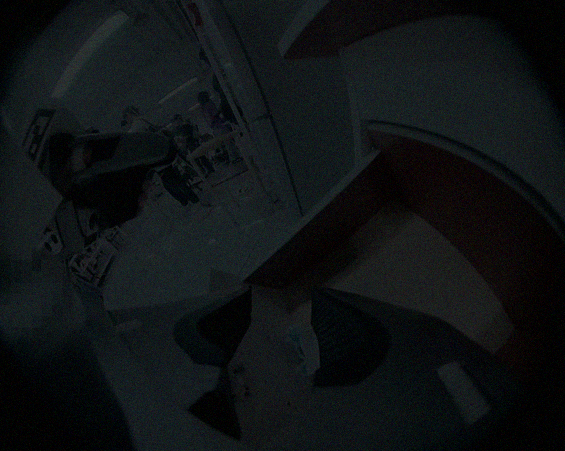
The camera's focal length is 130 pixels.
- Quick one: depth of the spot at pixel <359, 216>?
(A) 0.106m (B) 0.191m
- B
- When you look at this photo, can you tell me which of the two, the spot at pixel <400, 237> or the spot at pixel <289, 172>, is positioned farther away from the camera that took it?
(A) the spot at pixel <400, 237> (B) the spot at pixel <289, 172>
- B
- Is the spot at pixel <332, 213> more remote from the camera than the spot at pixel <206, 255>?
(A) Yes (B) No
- B
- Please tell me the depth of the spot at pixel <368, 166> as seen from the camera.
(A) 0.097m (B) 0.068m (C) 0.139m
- C
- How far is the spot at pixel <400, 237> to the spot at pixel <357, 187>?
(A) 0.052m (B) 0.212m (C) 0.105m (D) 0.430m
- C
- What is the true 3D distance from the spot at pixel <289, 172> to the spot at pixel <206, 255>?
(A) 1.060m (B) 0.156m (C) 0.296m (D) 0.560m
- A
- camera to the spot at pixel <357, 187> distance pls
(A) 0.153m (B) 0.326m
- A
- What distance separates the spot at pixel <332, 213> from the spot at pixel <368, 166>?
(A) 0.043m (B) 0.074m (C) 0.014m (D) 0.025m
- B
